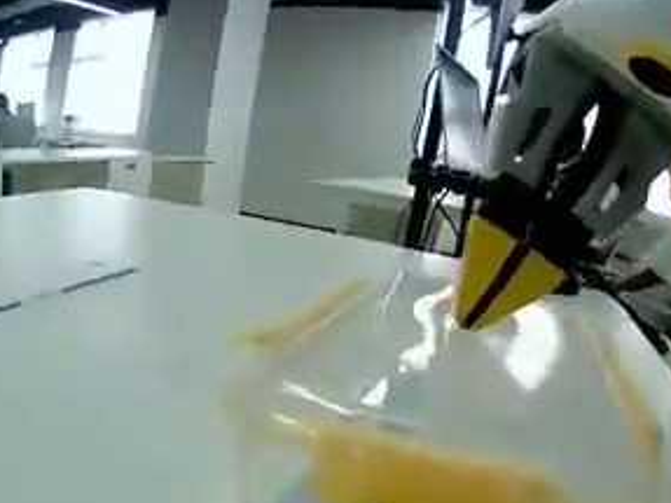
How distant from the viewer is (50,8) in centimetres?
537.7

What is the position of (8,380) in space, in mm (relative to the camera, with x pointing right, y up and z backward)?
(-206, -74, -252)

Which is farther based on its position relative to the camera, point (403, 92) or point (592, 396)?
point (403, 92)

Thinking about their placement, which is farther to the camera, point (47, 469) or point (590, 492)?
point (590, 492)

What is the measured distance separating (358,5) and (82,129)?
372.6cm

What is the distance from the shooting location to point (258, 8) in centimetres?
472.7

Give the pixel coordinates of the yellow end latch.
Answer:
(417,483)

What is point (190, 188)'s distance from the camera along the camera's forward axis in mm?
4430

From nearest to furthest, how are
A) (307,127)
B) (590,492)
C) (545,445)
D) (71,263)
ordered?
1. (590,492)
2. (545,445)
3. (71,263)
4. (307,127)

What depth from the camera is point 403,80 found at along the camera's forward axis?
5.008 metres

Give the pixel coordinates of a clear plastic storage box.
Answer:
(429,401)

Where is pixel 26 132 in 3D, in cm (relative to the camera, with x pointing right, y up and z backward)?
(-311.9, 125.5, -419.1)

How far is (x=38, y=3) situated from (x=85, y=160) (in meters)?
4.180

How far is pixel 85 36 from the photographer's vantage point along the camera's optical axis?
18.412 feet

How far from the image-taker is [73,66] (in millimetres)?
5715

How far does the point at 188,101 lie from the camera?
4.495 metres

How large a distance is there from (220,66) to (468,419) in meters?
4.666

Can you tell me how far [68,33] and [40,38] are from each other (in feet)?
1.990

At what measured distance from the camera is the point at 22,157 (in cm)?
266.8
